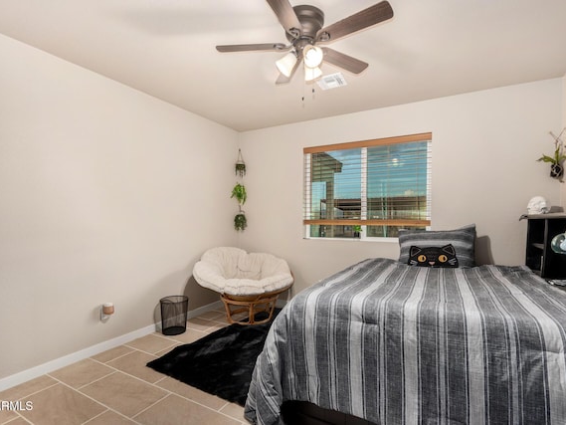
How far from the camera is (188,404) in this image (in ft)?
6.59

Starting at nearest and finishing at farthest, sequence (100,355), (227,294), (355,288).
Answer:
(355,288)
(100,355)
(227,294)

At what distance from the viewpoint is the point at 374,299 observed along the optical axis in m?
1.67

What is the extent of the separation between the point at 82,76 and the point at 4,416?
2.50 m

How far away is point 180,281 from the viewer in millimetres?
3619

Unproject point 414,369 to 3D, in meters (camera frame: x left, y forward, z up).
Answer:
(-0.61, 1.46, -0.73)

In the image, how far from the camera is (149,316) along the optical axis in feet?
10.6

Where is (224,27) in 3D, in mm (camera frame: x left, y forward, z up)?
(386, 2056, 1214)

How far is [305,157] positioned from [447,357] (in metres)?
3.08

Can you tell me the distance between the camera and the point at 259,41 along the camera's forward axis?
2225 mm

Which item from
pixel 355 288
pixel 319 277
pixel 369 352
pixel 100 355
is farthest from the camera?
pixel 319 277

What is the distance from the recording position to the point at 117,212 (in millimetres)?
2942

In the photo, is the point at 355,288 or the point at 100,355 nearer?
the point at 355,288

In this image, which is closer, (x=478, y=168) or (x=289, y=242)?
(x=478, y=168)

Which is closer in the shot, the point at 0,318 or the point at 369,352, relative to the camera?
the point at 369,352

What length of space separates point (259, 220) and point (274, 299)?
1.22 m

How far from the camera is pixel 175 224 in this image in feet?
11.7

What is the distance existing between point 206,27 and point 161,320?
110 inches

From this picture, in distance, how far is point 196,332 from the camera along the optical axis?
3223mm

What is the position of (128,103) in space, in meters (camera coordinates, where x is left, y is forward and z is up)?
(1.50, 3.04, 1.06)

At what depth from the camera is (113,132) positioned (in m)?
2.90

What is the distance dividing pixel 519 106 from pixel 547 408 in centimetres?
274

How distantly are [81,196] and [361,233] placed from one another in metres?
2.95
